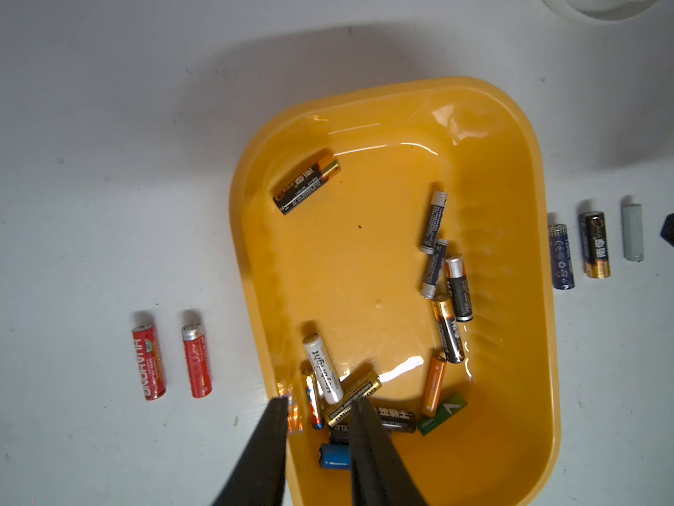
Tell me the depth offset from the spot at column 379, row 424 to the spot at column 255, row 293. (Unit: cm) Just the number.
=> 5.8
Depth estimate for the spot at column 199, row 470, please. (Unit: cm) Just the number.
=> 21.3
Let me know the depth of the spot at column 612, row 130. (Unit: cm) Just the number.
=> 23.0
is the spot at column 54, row 342 closer than 40 cm to the camera
Answer yes or no.
=> Yes
From where this photo was taken, how far away is the spot at column 622, row 80? (Unit: cm) Just the number.
=> 22.6
How far into the scene is the spot at column 607, row 182, counting from the camera? (Unit: cm) Just the number.
=> 23.6
